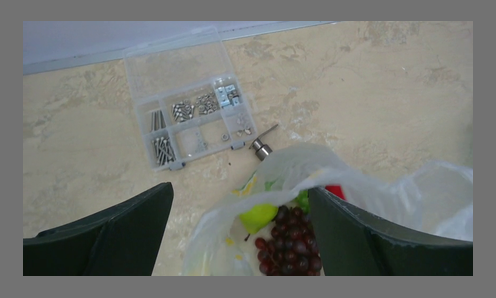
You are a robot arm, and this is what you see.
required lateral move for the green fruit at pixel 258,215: Right
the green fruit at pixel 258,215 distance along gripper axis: 0.078 metres
